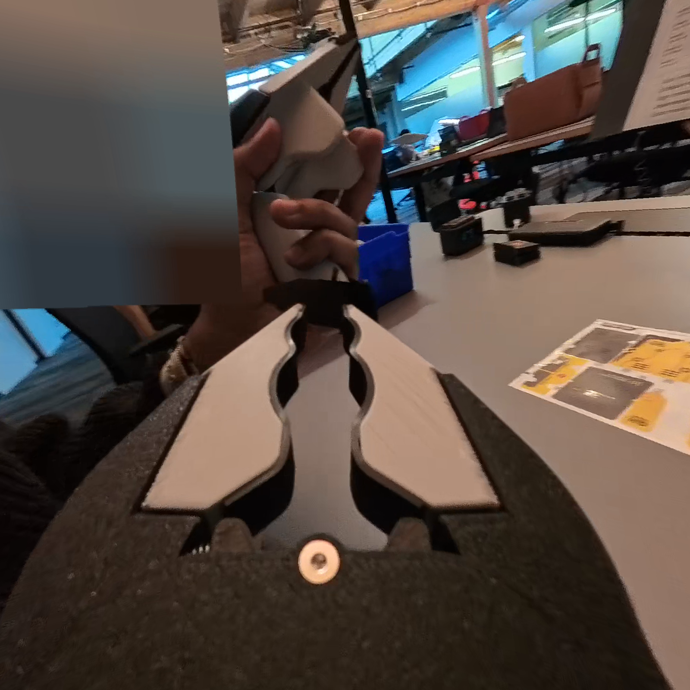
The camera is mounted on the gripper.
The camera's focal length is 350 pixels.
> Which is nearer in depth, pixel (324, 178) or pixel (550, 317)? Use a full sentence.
Of pixel (550, 317) and pixel (324, 178), the one nearer the lens is pixel (324, 178).
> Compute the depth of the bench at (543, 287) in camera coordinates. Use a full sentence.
Measured from the camera, the bench at (543, 287) is 17.3 in away.
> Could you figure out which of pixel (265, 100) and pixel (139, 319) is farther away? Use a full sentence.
Between pixel (265, 100) and pixel (139, 319), the more distant from the lens is pixel (139, 319).
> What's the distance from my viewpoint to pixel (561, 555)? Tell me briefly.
The picture puts pixel (561, 555) at a depth of 2.3 in.
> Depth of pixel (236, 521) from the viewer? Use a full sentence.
The distance between the camera and pixel (236, 521) comes out to 2.3 in.
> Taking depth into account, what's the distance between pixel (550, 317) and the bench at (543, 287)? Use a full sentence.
The actual distance between pixel (550, 317) and the bench at (543, 287) is close to 3.2 in.
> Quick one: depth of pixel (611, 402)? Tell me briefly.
The distance between the lens and pixel (611, 402) is 10.0 in.
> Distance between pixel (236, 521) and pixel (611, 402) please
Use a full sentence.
Measured point to point, pixel (236, 521) and pixel (611, 402) are 11.1 in apart.
